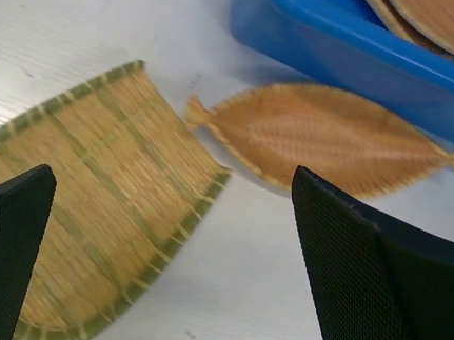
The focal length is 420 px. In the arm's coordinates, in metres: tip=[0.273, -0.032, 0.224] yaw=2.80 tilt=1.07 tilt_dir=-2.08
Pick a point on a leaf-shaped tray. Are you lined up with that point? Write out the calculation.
Leaf-shaped tray: at (139, 181)
Going straight down, the gripper lands at: (108, 185)
Gap right in the image ≈ 0.025 m
Gap up in the image ≈ 0.004 m
Image right, in the arm's axes = (cos(yaw), sin(yaw)) = (cos(2.80), sin(2.80)) = (-0.942, 0.335)
Image up, in the arm's axes = (-sin(yaw), cos(yaw)) = (-0.335, -0.942)
Move = gap right × image right + gap up × image up = 0.025 × (-0.942, 0.335) + 0.004 × (-0.335, -0.942) = (-0.025, 0.005) m
New position = tip + move = (0.273, -0.032) + (-0.025, 0.005) = (0.248, -0.027) m
Distance to move = √((-0.025)² + 0.005²) = 0.025 m
Lined up (within 0.02 m)? 0.025 ≥ 0.02, so no
